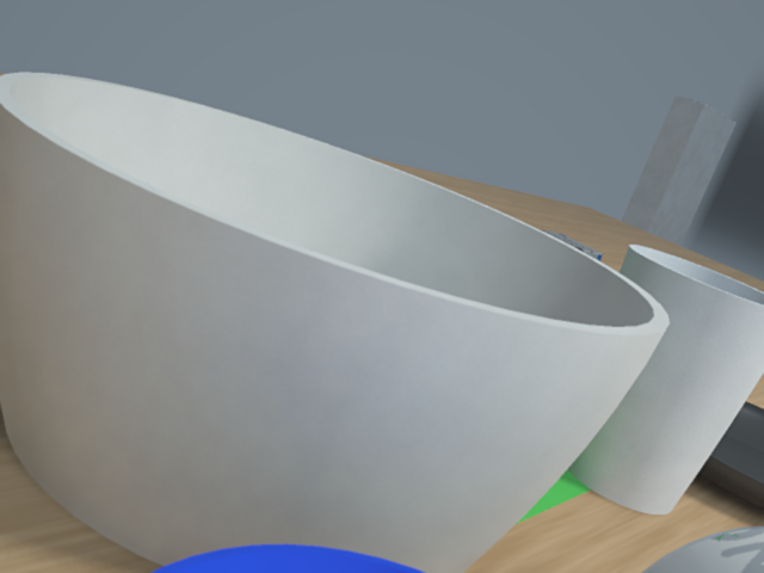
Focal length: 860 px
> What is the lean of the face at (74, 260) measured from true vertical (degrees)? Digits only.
9
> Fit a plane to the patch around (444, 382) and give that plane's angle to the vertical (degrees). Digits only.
9
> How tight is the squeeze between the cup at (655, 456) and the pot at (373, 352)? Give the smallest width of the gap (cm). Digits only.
3.0
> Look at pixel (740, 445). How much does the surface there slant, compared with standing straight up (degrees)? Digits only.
89
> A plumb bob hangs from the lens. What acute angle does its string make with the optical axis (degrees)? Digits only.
76
